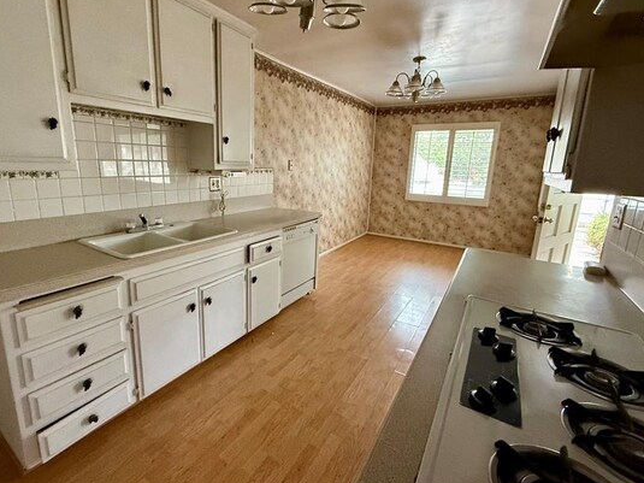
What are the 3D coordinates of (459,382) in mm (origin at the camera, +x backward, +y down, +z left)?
(-808, 334, -324)

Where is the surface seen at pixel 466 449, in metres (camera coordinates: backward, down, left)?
(-0.63, 0.38, -0.26)

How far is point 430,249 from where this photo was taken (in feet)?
17.2

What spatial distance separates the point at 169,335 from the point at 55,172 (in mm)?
1076

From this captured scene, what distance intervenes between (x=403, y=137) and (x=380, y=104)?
0.69 m

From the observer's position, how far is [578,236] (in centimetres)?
485

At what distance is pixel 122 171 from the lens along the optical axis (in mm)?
1904

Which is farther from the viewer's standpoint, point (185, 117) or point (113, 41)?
point (185, 117)

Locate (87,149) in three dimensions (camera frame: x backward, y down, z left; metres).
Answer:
(-1.72, -0.53, 1.37)

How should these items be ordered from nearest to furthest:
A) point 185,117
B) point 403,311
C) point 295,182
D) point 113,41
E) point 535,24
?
point 113,41 < point 185,117 < point 535,24 < point 403,311 < point 295,182

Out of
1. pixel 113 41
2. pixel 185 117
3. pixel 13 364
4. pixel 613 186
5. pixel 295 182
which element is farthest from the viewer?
pixel 295 182

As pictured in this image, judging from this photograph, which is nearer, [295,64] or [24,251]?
[24,251]

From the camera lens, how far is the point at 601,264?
184cm

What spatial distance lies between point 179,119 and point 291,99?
5.66 ft

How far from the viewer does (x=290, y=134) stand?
11.5 ft

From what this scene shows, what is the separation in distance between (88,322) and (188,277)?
0.54 meters

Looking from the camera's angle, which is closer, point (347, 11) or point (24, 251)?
point (347, 11)

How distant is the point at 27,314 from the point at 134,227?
2.96 ft

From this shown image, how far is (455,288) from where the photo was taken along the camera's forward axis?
1.48 metres

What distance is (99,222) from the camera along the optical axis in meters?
1.82

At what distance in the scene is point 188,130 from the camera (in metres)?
2.25

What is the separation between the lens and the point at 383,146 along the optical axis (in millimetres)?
5637

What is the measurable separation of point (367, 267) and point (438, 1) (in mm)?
2954
